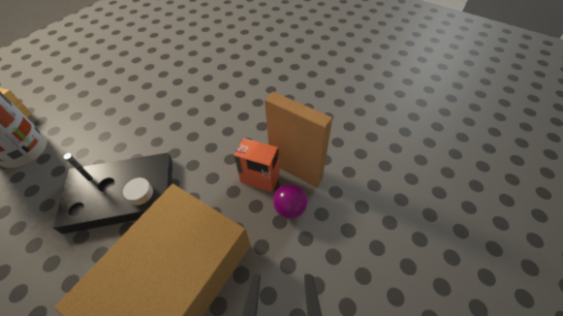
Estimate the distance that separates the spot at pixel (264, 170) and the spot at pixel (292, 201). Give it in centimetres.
5

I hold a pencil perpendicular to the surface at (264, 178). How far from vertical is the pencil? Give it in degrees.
90

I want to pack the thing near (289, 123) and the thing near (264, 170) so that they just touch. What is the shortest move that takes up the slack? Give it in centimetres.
1

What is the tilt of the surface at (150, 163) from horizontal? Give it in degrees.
0

